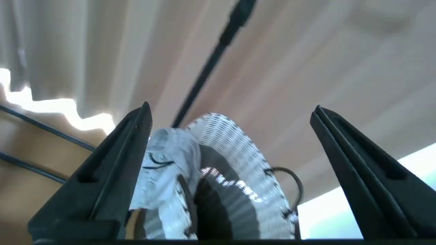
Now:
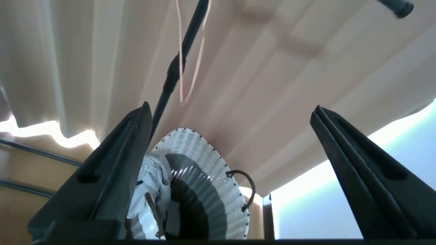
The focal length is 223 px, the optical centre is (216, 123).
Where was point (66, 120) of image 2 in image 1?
[84, 99]
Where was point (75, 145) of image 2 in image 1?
[88, 129]
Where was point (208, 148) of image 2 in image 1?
[244, 140]
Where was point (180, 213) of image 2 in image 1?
[197, 217]
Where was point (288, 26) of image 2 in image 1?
out of view
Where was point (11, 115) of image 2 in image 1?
[26, 86]
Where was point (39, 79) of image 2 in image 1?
[62, 44]
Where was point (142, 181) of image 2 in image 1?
[173, 161]
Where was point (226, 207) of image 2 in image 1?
[259, 213]
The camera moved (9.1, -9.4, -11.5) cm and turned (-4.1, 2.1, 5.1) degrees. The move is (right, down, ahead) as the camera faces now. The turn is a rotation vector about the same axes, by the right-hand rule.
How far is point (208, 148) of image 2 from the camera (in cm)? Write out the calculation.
Same point in image 1: (244, 140)
Lens distortion: small
Corrected for the turn = (244, 140) rotated by (4.1, -2.1, -5.1) degrees = (236, 122)
Shift in x = 236 - 208 = 28 px
Pixels from centre = 236 - 216 = 20 px
Depth = (focal length * move right - pixels from centre * move ahead) / shift = (223 * 9.1 - 20 * (-11.5)) / 28 = (2029.3 - (-230)) / 28 = 2259.3 / 28 = 80.7 cm
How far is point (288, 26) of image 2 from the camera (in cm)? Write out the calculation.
Same point in image 1: out of view, so can't triangulate
Depth ~ 56.3 cm
